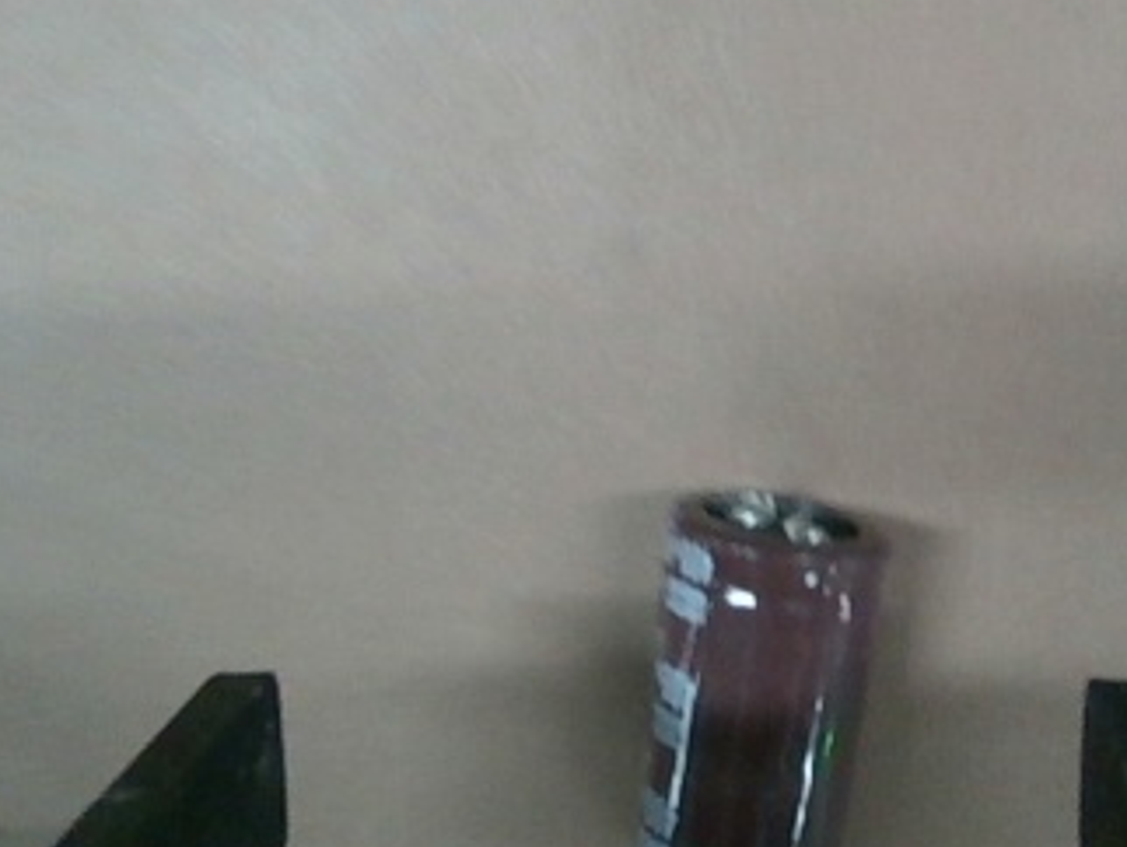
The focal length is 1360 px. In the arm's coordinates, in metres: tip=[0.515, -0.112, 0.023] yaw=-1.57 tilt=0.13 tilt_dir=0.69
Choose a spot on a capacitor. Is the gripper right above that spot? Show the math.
Capacitor: pixel (757, 761)
Spot straight below the gripper: (690, 731)
Gap right in the image ≈ 0.008 m
Gap up in the image ≈ -0.004 m
Image right, in the arm's axes = (cos(yaw), sin(yaw)) = (cos(-1.57), sin(-1.57)) = (0.001, -1.000)
Image up, in the arm's axes = (-sin(yaw), cos(yaw)) = (1.000, 0.001)
Move = gap right · image right + gap up · image up = 0.008 · (0.001, -1.000) + (-0.004) · (1.000, 0.001) = (-0.004, -0.008) m
New position = tip + move = (0.515, -0.112) + (-0.004, -0.008) = (0.511, -0.120) m
Distance to move = √((-0.004)² + (-0.008)²) = 0.009 m
Lined up (within 0.02 m)? 0.009 < 0.02, so yes
